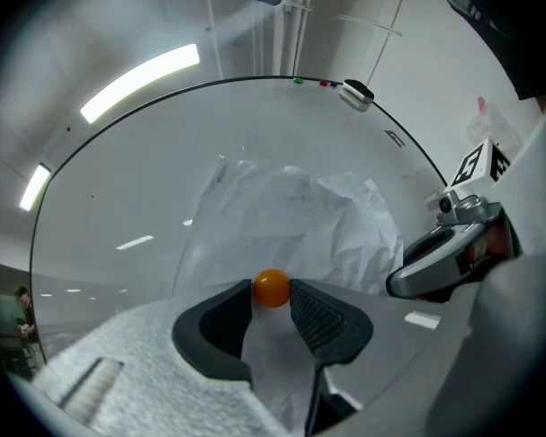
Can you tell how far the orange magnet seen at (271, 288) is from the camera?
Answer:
3.9 in
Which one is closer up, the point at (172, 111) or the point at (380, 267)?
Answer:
The point at (380, 267)
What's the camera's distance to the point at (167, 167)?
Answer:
5.5 in
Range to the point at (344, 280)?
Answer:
4.5 in
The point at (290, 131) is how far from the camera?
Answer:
7.2 in
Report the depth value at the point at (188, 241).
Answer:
4.6 in
